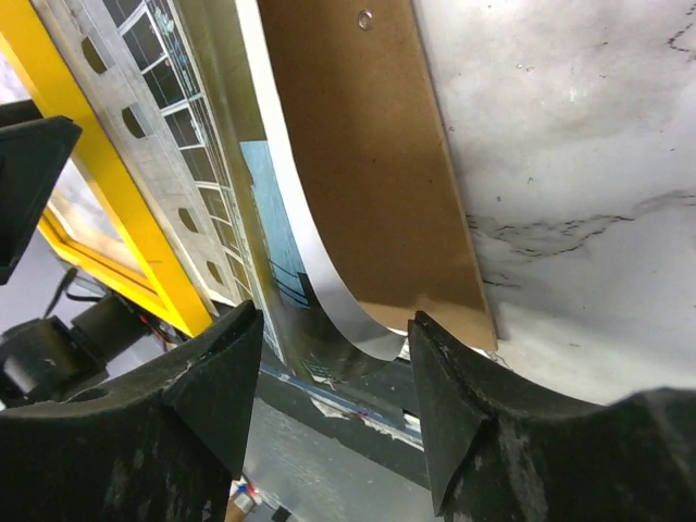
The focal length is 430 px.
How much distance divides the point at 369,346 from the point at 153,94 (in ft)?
0.495

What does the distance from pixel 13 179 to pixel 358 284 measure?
17.3 centimetres

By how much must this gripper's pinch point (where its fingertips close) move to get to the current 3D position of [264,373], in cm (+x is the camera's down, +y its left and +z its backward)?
(7.2, 6.6, -20.5)

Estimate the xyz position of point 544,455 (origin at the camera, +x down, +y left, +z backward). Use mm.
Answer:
(22, -22, -48)

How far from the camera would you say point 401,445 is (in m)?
0.267

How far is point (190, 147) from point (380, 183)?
0.108 meters

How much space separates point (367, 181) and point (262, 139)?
0.038 meters

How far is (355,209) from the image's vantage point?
158 mm

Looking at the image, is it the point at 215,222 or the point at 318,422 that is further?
the point at 318,422

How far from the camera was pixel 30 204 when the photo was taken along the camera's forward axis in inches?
8.28

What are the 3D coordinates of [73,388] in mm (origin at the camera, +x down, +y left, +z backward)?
(125, 278, -421)

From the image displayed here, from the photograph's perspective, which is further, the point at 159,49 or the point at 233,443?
the point at 159,49

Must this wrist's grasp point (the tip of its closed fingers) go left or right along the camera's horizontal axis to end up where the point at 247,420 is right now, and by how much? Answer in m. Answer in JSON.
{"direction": "left", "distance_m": 0.025}

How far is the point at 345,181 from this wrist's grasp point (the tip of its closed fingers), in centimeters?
4.9

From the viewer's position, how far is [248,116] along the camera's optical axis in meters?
0.129

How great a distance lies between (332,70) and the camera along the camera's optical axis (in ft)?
0.418

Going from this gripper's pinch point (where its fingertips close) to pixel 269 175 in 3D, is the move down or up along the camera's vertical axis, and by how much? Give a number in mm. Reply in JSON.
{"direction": "up", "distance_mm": 47}

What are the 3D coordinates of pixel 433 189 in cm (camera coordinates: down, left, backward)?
(-2.3, -2.5, -13.0)

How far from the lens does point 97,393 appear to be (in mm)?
78

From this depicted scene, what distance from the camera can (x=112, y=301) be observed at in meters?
0.471

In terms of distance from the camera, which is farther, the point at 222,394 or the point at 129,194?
the point at 129,194

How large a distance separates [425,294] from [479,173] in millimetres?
56

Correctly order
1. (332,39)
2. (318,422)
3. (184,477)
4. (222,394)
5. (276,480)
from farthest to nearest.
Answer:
(276,480) → (318,422) → (332,39) → (222,394) → (184,477)

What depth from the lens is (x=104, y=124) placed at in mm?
249

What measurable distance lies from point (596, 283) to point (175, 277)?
0.899 ft

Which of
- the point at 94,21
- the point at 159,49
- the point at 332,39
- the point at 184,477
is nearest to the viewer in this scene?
the point at 184,477

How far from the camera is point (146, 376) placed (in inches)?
3.40
